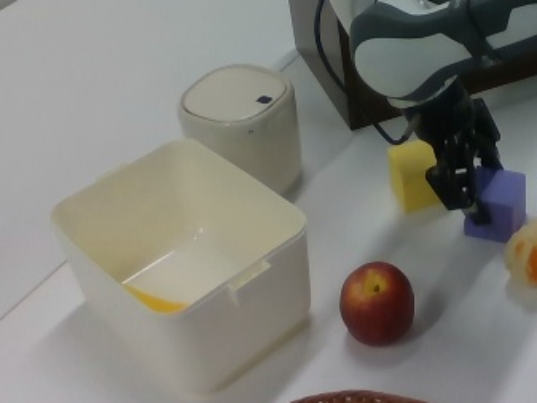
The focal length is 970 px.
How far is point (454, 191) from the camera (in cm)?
104.5
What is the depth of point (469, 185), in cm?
107.1
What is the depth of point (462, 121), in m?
1.048
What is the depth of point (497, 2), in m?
0.798
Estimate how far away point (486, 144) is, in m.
1.112
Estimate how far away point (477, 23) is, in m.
0.815
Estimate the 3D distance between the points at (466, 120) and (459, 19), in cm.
25.0
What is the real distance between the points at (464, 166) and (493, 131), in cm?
8.3
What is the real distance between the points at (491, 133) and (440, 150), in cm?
10.6
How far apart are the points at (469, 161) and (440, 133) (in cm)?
5.4
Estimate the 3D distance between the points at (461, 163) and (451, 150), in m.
0.022
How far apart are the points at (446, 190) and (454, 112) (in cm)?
8.5
